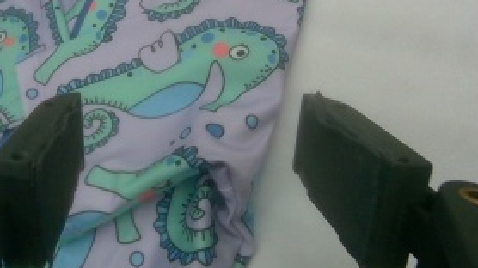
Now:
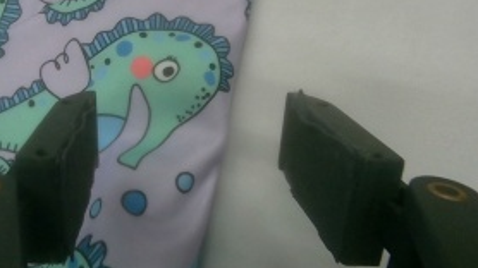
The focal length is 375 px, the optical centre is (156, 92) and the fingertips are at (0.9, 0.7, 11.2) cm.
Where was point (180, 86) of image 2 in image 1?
[249, 63]
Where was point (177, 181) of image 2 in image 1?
[246, 120]
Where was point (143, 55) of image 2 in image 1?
[222, 42]
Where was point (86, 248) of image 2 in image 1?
[181, 151]
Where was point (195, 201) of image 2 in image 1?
[259, 135]
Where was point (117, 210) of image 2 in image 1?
[202, 133]
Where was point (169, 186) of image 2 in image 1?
[240, 122]
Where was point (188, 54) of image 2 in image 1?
[255, 43]
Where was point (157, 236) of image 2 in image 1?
[232, 150]
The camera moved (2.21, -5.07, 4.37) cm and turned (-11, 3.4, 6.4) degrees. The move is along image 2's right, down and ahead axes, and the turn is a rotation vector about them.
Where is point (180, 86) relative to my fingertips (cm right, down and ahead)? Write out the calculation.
Same point in image 1: (249, 63)
Lens distortion: small
With the camera's turn undone = (249, 63) rotated by (11, -3.4, -6.4) degrees = (221, -20)
Shift in y = -20 - 86 = -106 px
Pixels from centre = -20 - 92 = -112 px
Depth = (focal length * move down - pixels from centre * move ahead) / shift = (375 * (-5.07) - (-112) * 4.37) / (-106) = (-1901.25 - (-489.44)) / (-106) = -1411.81 / (-106) = 13.3 cm
Right of the camera = (x - centre x) * depth / focal length = (180 - 156) * 13.3 / 375 = 0.9 cm
Down from the camera = (y - centre y) * depth / focal length = (86 - 92) * 13.3 / 375 = -0.2 cm
From the fingertips = (right, down, depth) - fingertips = (0.9, -0.2, 13.3) - (0.9, 0.7, 11.2) = (0.0, -0.9, 2.1) cm
Between the fingers? no
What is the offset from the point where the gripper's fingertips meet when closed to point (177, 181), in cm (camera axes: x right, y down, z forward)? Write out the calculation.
Same point in image 1: (246, 120)
Lens distortion: small
With the camera's turn undone = (246, 120) rotated by (11, -3.4, -6.4) degrees = (222, 39)
Shift in y = 39 - 181 = -142 px
Pixels from centre = 39 - 92 = -53 px
Depth = (focal length * move down - pixels from centre * move ahead) / shift = (375 * (-5.07) - (-53) * 4.37) / (-142) = (-1901.25 - (-231.61)) / (-142) = -1669.64 / (-142) = 11.8 cm
Right of the camera = (x - centre x) * depth / focal length = (177 - 156) * 11.8 / 375 = 0.7 cm
Down from the camera = (y - centre y) * depth / focal length = (181 - 92) * 11.8 / 375 = 2.8 cm
From the fingertips = (right, down, depth) - fingertips = (0.7, 2.8, 11.8) - (0.9, 0.7, 11.2) = (-0.2, 2.1, 0.6) cm
Between the fingers? no
